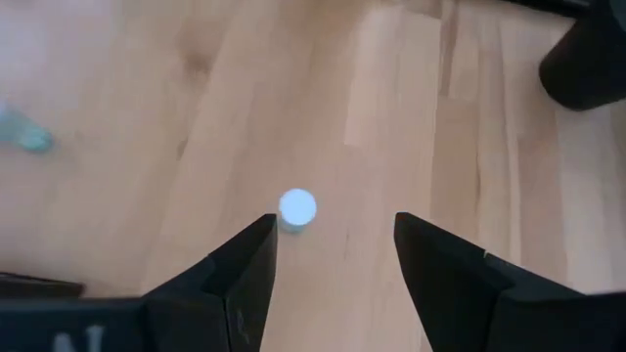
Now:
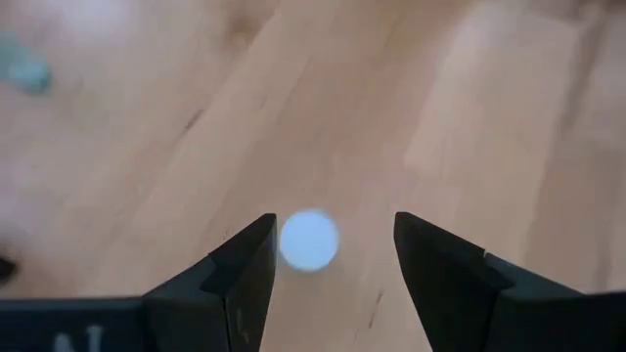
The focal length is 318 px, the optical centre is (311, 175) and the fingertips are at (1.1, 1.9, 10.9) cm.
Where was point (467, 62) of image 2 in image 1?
[371, 59]
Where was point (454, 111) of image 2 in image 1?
[369, 100]
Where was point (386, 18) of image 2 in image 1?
[309, 27]
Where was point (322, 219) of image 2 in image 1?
[304, 193]
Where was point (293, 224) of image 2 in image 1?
[286, 200]
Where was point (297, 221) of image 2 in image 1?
[288, 197]
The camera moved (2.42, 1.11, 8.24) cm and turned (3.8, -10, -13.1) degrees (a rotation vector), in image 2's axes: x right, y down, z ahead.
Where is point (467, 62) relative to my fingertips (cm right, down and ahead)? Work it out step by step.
In image 1: (371, 59)
Lens distortion: small
Corrected for the turn = (371, 59) rotated by (-3.8, 10, 13.1) degrees = (453, 100)
Shift in y = 100 - 62 = 38 px
Pixels from centre = 100 - 175 = -75 px
Depth = (focal length * move down - pixels from centre * move ahead) / shift = (318 * 1.11 - (-75) * 8.24) / 38 = (352.98 - (-618)) / 38 = 970.98 / 38 = 25.6 cm
Right of the camera = (x - centre x) * depth / focal length = (467 - 311) * 25.6 / 318 = 12.6 cm
Down from the camera = (y - centre y) * depth / focal length = (62 - 175) * 25.6 / 318 = -9.1 cm
From the fingertips = (right, down, depth) - fingertips = (12.6, -9.1, 25.6) - (1.1, 1.9, 10.9) = (11.5, -11.0, 14.7) cm
Between the fingers? no
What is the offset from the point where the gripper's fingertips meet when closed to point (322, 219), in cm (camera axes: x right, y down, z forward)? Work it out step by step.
In image 1: (304, 193)
Lens distortion: small
Corrected for the turn = (304, 193) rotated by (-3.8, 10, 13.1) degrees = (353, 219)
Shift in x = 353 - 322 = 31 px
Pixels from centre = 353 - 311 = 42 px
Depth = (focal length * move right - pixels from centre * move ahead) / shift = (318 * 2.42 - 42 * 8.24) / 31 = (769.56 - 346.08) / 31 = 423.48 / 31 = 13.7 cm
Right of the camera = (x - centre x) * depth / focal length = (322 - 311) * 13.7 / 318 = 0.5 cm
Down from the camera = (y - centre y) * depth / focal length = (219 - 175) * 13.7 / 318 = 1.9 cm
From the fingertips = (right, down, depth) - fingertips = (0.5, 1.9, 13.7) - (1.1, 1.9, 10.9) = (-0.6, 0.0, 2.8) cm
Between the fingers? no
